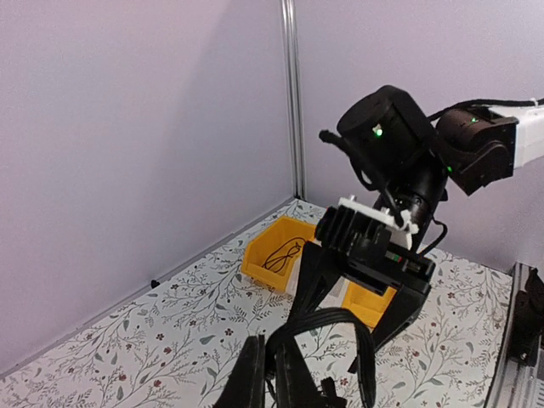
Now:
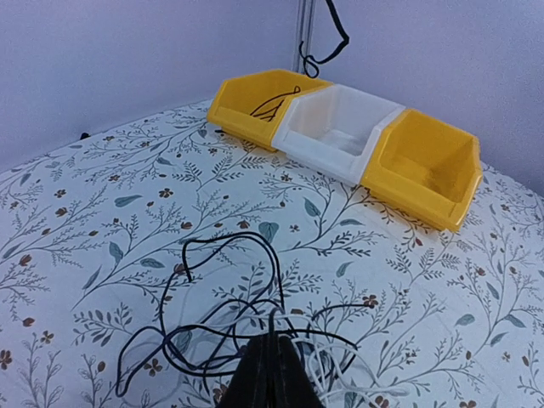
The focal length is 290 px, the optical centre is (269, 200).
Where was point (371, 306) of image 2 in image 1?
[344, 384]
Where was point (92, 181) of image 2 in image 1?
[178, 326]
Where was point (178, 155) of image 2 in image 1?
[228, 301]
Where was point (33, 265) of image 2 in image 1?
[164, 386]
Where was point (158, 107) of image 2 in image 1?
[199, 249]
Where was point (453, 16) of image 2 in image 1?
hidden
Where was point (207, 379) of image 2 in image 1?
out of view
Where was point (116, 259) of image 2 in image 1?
[214, 377]
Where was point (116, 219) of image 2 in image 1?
[205, 353]
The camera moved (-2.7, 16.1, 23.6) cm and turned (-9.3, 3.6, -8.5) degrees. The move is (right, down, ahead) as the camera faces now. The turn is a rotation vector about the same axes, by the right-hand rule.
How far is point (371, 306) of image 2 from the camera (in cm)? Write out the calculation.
In image 1: (344, 384)
Lens distortion: too large to triangulate
Depth by eye ≈ 21.4 cm
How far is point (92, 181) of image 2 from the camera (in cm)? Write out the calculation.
In image 1: (178, 326)
Lens distortion: too large to triangulate
Depth by eye ≈ 31.7 cm
